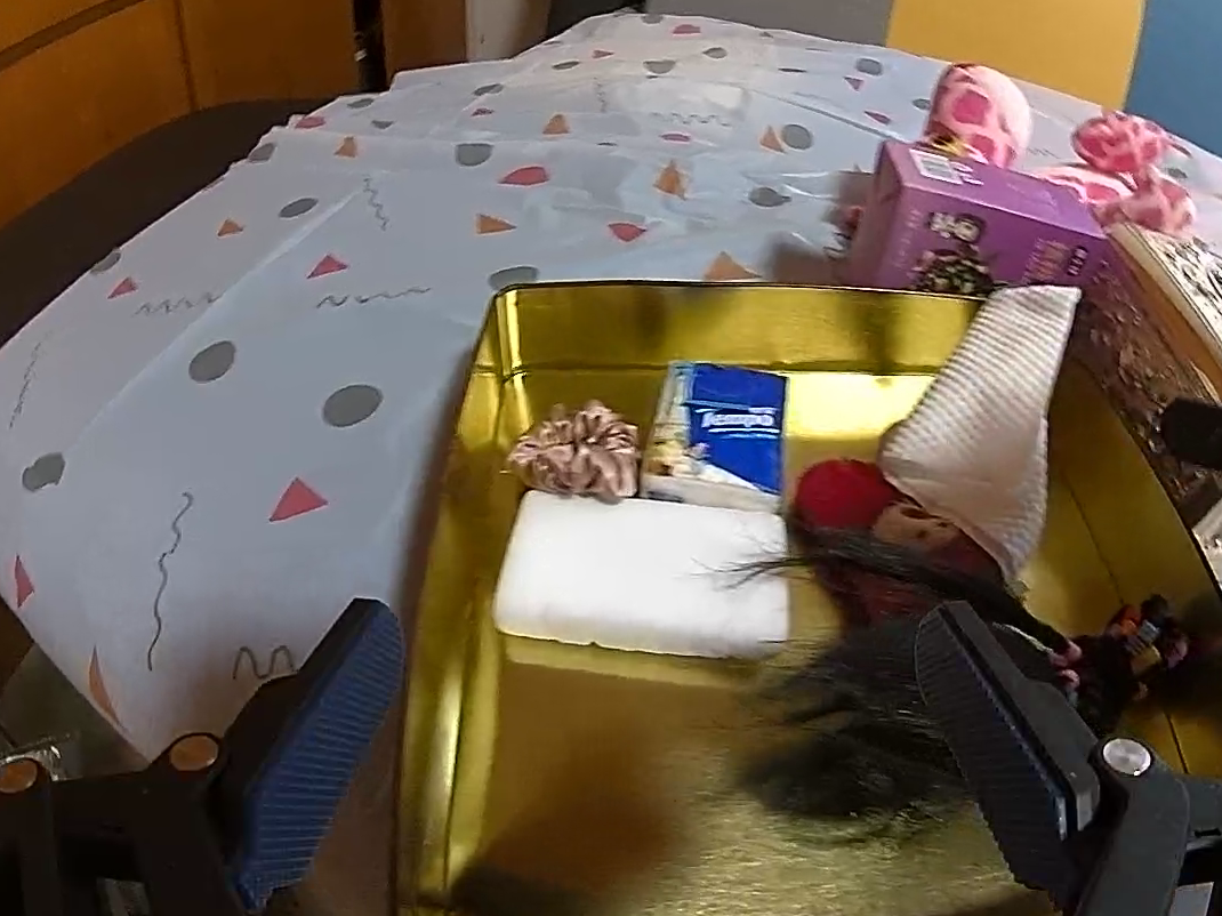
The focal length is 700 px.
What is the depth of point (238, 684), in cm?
20.8
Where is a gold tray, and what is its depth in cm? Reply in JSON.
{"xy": [584, 857], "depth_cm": 18.0}
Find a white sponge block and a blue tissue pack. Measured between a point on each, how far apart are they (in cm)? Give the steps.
White sponge block: pixel (641, 572), depth ≈ 23.1 cm
Blue tissue pack: pixel (717, 433), depth ≈ 27.1 cm
Gap in the image plane ≈ 5.4 cm
Depth gap = 27.1 - 23.1 = 4.0 cm
Straight-line distance = √(gap in the image plane² + depth gap²) = √(5.4² + 4.0²) = 6.7 cm
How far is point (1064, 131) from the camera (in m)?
0.68
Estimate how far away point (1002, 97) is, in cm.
37.7
